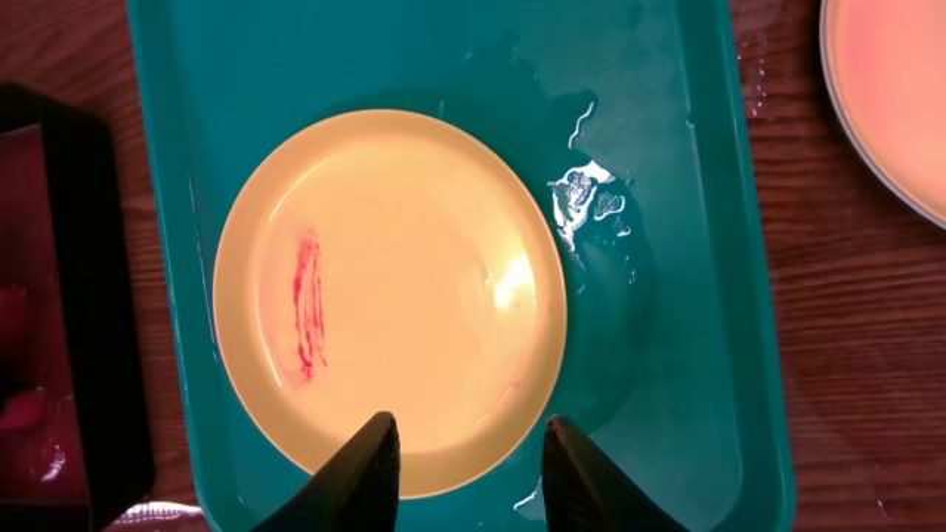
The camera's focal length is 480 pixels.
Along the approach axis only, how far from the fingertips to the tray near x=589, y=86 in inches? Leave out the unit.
6.4

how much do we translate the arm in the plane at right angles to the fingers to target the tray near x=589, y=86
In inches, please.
right 2.1; up 2.1

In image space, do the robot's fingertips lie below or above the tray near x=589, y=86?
below

